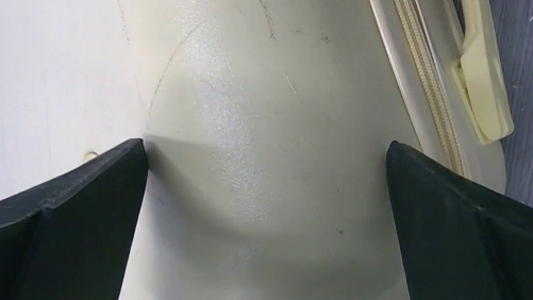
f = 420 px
Prompt: If the handle is the target, which direction of camera turn would worsen the aim, left or right?
1. right
2. left
Response: 2.

Prompt: If you walked around to the far side and faced the camera, would the handle be on your right or left relative to the shell?
1. left
2. right
Response: 1.

